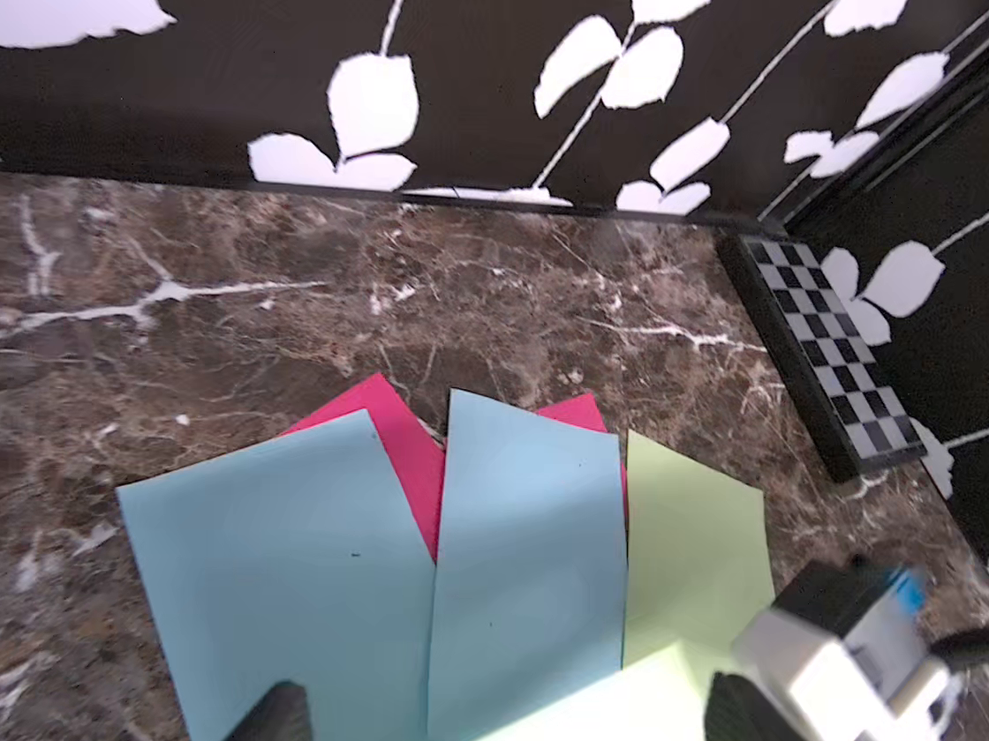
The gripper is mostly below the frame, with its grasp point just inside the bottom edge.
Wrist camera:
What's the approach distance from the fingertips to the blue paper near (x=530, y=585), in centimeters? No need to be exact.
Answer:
Roughly 23 centimeters.
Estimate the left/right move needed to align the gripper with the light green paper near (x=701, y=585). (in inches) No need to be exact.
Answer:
Right 6 inches.
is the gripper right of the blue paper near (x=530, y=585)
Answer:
No.
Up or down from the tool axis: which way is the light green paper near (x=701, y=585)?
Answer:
Down.
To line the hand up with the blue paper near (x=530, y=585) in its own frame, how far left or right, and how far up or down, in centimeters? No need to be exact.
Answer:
Right 2 centimeters and down 22 centimeters.
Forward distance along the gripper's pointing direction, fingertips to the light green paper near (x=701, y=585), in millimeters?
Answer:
Roughly 281 millimeters.
